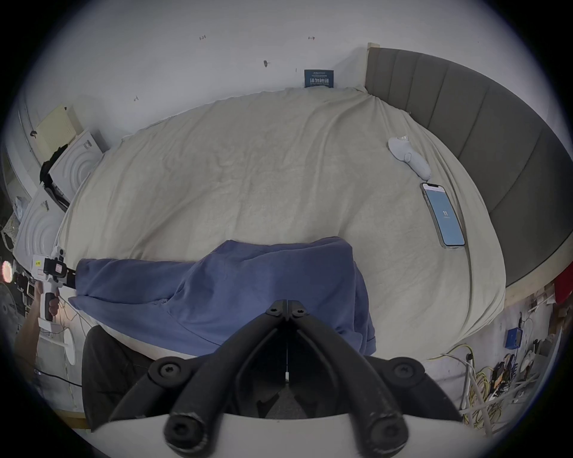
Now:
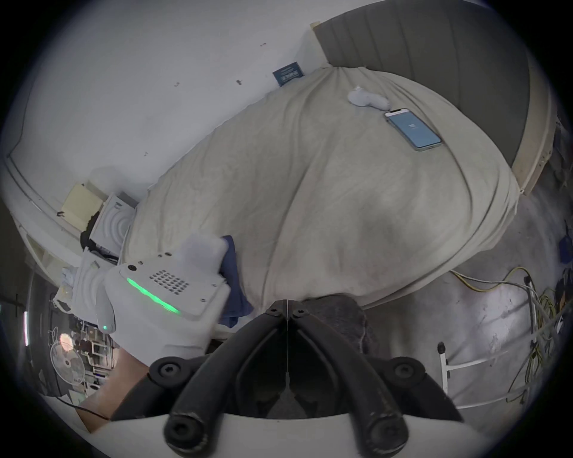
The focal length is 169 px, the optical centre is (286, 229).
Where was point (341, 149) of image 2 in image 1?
[370, 210]
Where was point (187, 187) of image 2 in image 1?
[158, 160]
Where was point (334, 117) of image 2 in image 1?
[367, 158]
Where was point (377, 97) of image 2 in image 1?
[421, 159]
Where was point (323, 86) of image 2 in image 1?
[358, 112]
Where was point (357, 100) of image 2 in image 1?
[397, 152]
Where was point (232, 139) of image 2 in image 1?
[231, 124]
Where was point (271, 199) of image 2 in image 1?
[263, 242]
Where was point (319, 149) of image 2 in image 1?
[343, 196]
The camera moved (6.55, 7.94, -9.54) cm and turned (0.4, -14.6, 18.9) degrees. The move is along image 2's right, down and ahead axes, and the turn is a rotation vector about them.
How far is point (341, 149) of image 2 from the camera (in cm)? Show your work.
Same point in image 1: (370, 210)
Lens distortion: too large to triangulate
Depth ≈ 30.6 cm
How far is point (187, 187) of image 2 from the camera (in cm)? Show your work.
Same point in image 1: (158, 160)
Lens distortion: too large to triangulate
Depth ≈ 60.6 cm
